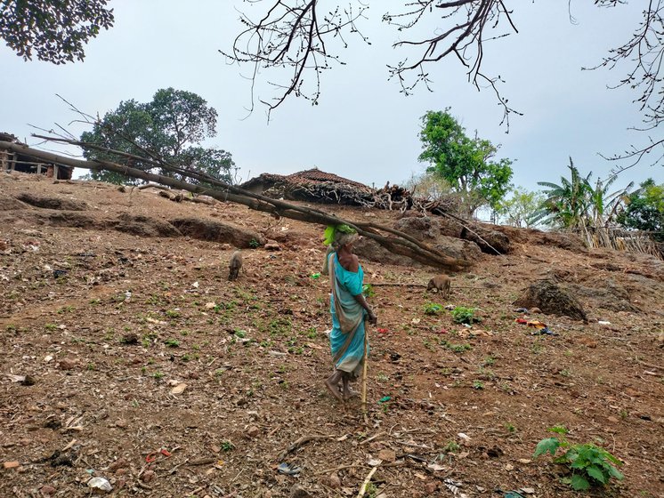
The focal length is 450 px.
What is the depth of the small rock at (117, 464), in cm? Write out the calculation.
Opposite edges: (109, 469), (127, 460)
Real span ≈ 13.7 cm
Span in the image = √((127 - 109)² + (469 - 460)²) = 20 px
Distance from the camera = focal length · real span / span in the image = 450 · 13.7 / 20 = 308.2 cm
